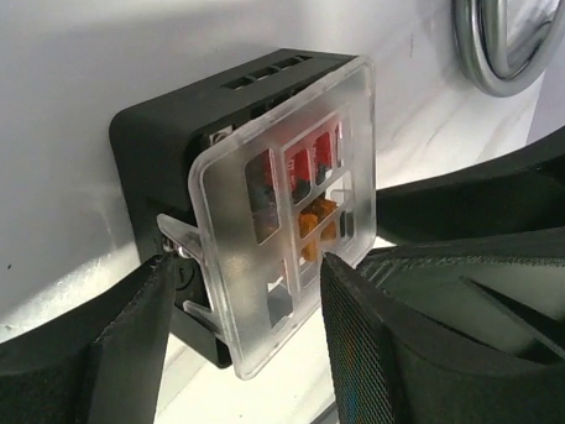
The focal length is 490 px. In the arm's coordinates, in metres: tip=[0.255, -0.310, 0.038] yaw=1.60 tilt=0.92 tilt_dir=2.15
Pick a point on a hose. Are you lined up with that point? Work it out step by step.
Hose: at (498, 69)
Spot straight below the gripper: (227, 259)
Offset right in the picture ≈ 0.279 m
Offset up in the picture ≈ 0.018 m
Picture right, in the arm's axes = (cos(yaw), sin(yaw)) = (cos(1.60), sin(1.60)) = (-0.029, 1.000)
Picture up, in the arm's axes = (-sin(yaw), cos(yaw)) = (-1.000, -0.029)
Move = offset right · picture right + offset up · picture up = 0.279 · (-0.029, 1.000) + 0.018 · (-1.000, -0.029) = (-0.026, 0.278) m
New position = tip + move = (0.255, -0.310) + (-0.026, 0.278) = (0.229, -0.032) m
Distance to move = √((-0.026)² + 0.278²) = 0.279 m
Lined up (within 0.02 m)? 0.279 ≥ 0.02, so no
